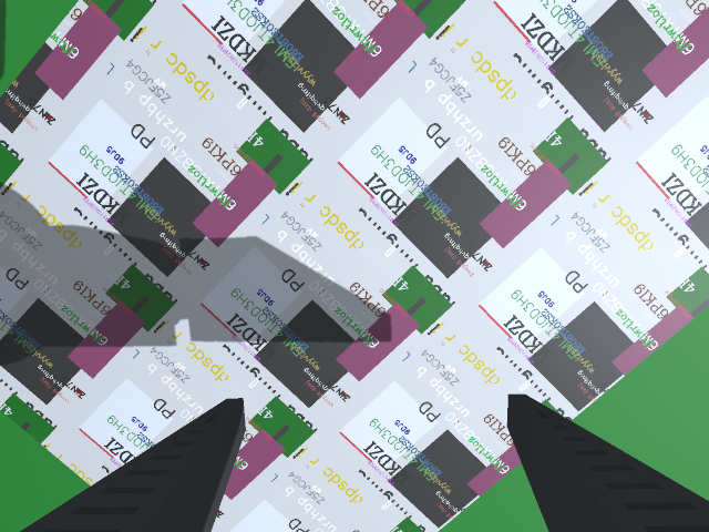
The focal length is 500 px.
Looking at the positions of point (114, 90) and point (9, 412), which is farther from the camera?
point (9, 412)

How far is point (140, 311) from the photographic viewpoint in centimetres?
17.2

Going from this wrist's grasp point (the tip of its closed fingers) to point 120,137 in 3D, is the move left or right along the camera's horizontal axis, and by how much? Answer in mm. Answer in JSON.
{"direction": "left", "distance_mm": 80}

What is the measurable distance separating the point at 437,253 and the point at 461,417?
5.9 cm

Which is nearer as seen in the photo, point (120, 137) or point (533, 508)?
point (120, 137)

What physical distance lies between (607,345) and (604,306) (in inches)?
0.54

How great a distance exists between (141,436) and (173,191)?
89mm

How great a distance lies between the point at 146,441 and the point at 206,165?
10.2 centimetres

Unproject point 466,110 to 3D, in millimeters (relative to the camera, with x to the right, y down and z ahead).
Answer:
(35, -49, 157)

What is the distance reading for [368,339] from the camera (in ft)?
0.565

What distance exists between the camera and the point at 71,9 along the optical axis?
15.4 cm

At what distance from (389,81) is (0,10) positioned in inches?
4.80

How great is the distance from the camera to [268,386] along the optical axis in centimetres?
17.6

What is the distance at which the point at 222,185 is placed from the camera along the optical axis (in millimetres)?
163

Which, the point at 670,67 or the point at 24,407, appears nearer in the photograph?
the point at 670,67

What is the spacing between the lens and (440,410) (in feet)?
0.579

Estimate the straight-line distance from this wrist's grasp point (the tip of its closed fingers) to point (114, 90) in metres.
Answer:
0.127

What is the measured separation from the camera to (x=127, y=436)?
0.596ft

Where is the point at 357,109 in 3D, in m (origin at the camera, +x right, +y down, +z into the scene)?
(0.001, -0.049, 0.158)

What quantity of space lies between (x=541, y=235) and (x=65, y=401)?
175mm

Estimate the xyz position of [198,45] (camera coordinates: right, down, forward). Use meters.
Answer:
(-0.048, -0.068, 0.155)

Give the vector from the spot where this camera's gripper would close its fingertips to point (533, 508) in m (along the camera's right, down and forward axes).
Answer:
(0.060, 0.050, 0.053)

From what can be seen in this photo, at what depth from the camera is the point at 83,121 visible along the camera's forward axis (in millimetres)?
161

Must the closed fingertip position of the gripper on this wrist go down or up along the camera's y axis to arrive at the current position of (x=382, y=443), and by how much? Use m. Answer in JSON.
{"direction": "down", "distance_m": 0.026}

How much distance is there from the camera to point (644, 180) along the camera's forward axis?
160mm
